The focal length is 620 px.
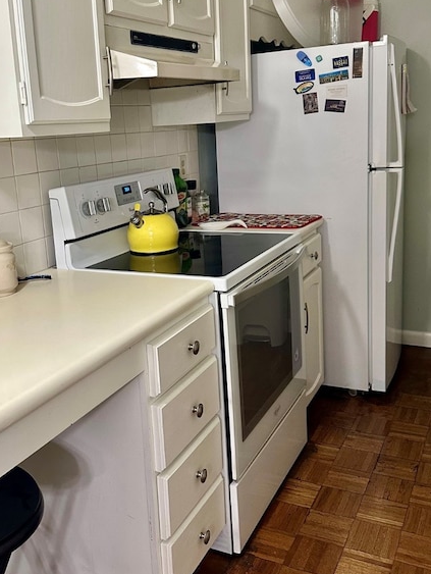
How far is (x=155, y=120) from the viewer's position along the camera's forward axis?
8.28 ft

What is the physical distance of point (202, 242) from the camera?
2.32m

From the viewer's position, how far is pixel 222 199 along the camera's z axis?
295cm

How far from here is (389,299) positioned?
2.86 metres

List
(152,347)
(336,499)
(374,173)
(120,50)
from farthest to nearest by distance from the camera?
(374,173) → (336,499) → (120,50) → (152,347)

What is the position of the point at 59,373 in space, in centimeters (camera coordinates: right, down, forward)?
(-30, 16, 118)

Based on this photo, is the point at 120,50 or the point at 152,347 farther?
the point at 120,50

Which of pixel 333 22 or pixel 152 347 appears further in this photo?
pixel 333 22

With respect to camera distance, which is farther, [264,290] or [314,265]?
[314,265]

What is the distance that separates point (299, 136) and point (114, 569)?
1.85 meters

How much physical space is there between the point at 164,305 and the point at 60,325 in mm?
269

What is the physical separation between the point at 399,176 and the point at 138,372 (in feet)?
5.69

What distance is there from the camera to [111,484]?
1593 mm

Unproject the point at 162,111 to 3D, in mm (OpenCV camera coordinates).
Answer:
(-218, -722, 2509)

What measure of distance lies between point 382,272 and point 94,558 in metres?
1.68

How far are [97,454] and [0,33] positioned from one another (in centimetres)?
106

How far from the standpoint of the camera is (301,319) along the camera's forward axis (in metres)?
2.42

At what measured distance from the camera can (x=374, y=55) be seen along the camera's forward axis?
2524 mm

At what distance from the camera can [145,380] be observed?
1.49 metres

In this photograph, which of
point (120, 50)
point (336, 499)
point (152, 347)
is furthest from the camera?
point (336, 499)

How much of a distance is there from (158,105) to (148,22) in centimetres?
60

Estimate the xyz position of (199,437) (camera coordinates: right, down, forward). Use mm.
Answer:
(-47, 410, 1737)

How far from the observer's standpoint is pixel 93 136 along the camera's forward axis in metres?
2.17
